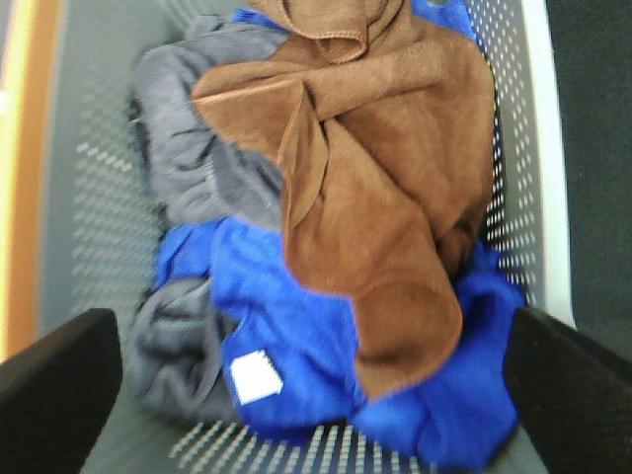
Is the towel @ (385, 197) within 1 in of the gripper's line of approach?
A: No
B: Yes
A
how much distance between gripper fingers and the basket @ (542, 197)
A: 17 in
B: 10 in
C: 6 in
D: 4 in
C
Give me the depth of the towel @ (385, 197).
A: 4 in
B: 7 in
C: 2 in
D: 12 in
D
